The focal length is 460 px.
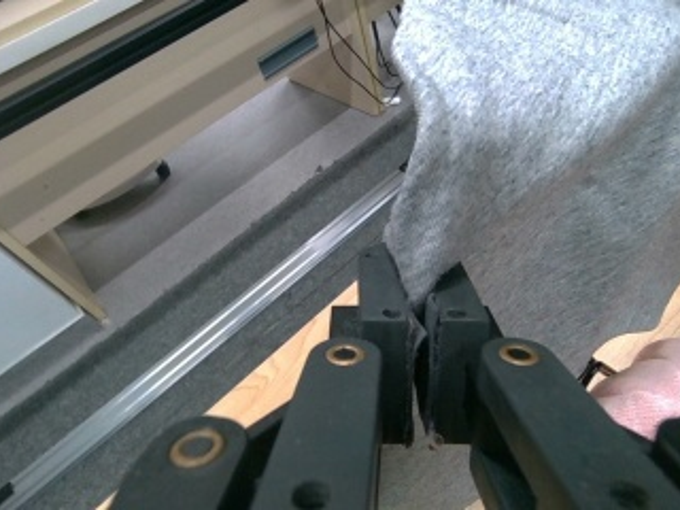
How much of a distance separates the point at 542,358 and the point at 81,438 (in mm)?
1343

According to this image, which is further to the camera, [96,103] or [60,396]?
[60,396]

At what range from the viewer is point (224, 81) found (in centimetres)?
128.1

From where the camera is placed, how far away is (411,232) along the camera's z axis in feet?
0.307

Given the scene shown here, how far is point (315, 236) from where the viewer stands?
54.13 inches

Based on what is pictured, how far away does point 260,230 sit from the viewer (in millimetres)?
1450

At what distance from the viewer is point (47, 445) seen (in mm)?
1164

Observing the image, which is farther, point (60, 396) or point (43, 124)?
point (60, 396)

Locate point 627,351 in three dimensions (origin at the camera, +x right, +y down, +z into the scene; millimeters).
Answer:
(235, 79, 365)

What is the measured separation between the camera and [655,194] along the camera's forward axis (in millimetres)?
152

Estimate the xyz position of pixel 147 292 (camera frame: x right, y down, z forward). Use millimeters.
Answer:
(-574, 111, 1401)

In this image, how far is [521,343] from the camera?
2.88 inches

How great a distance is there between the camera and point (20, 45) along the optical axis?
3.103 feet

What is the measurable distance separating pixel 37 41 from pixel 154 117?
0.976 feet

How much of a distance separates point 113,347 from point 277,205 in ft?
2.069

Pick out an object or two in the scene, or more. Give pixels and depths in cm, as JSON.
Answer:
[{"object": "cloth", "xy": [566, 139], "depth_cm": 11.1}]

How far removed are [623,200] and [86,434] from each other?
131.7cm

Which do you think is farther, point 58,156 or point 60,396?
point 60,396
